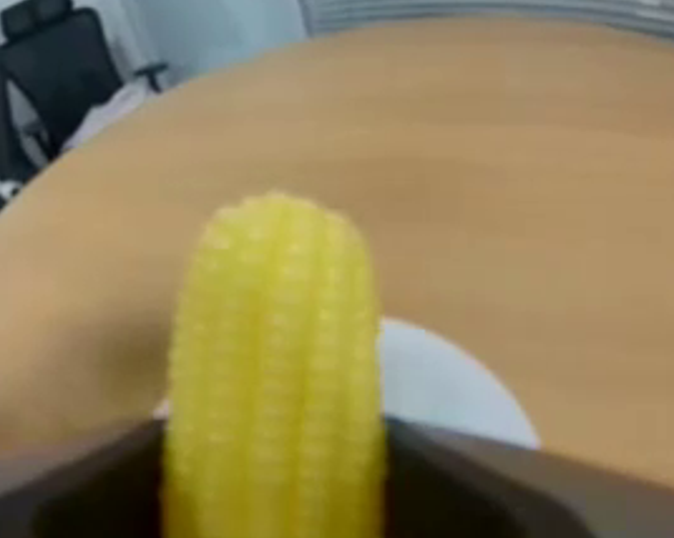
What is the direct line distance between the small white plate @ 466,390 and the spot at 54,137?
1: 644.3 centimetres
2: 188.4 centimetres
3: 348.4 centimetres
2: 188.4 centimetres

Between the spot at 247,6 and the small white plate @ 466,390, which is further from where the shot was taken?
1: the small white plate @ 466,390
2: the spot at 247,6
2: the spot at 247,6

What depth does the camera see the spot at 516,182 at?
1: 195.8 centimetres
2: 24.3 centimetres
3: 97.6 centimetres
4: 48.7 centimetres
2: 24.3 centimetres

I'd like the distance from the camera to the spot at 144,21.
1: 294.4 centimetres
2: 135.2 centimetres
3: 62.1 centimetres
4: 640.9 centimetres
2: 135.2 centimetres

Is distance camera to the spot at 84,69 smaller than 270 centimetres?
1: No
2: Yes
2: Yes

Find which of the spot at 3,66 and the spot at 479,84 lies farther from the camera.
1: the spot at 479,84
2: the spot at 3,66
2: the spot at 3,66

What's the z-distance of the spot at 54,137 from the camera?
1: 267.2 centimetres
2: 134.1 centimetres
2: 134.1 centimetres

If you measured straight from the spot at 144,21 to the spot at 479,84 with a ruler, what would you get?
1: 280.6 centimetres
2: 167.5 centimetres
2: 167.5 centimetres

